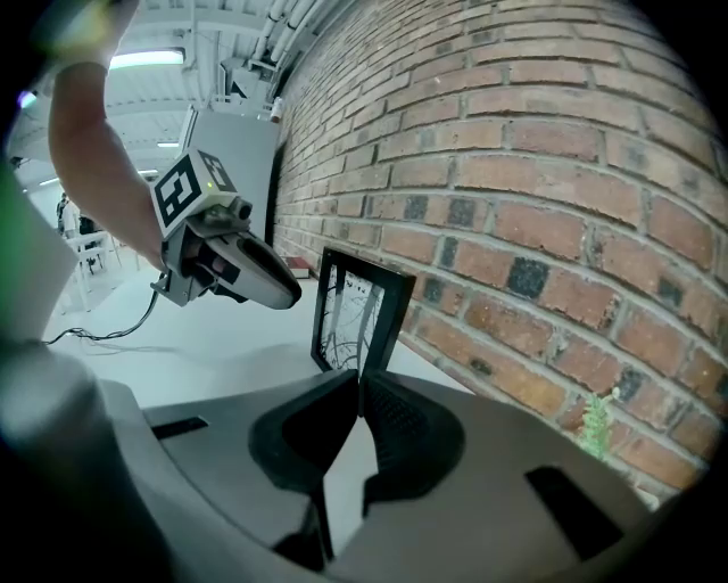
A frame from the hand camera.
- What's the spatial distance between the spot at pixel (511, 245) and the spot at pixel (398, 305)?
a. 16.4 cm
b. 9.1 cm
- a.
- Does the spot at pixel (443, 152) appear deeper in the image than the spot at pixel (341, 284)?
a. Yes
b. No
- a.
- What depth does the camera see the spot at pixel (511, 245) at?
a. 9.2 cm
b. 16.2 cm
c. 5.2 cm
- b.
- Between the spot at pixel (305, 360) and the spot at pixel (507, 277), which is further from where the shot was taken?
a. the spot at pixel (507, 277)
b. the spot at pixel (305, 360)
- b.
